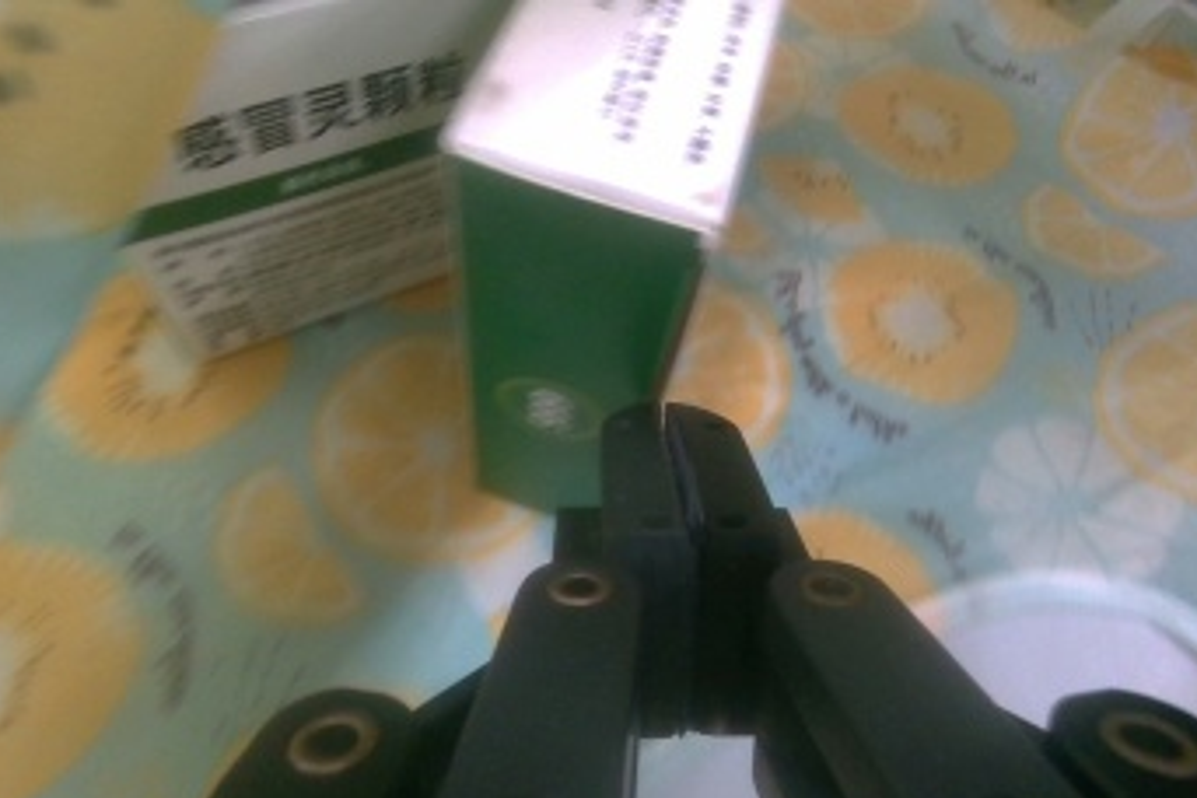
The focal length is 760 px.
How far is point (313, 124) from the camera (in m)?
0.122
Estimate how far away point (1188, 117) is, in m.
0.235
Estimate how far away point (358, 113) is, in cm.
12.5
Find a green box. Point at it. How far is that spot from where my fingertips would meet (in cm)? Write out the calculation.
Where the fingertips would meet: at (653, 470), depth ≈ 11.4 cm
Green box: at (596, 134), depth ≈ 7.7 cm
Ahead = object depth - fingertip depth = 7.7 - 11.4 = -3.7 cm
Right of the fingertips ≈ -0.9 cm
Down from the fingertips ≈ -3.6 cm
Straight-line distance = √(ahead² + right² + down²) = √((-3.7)² + (-0.9)² + (-3.6)²) = 5.2 cm
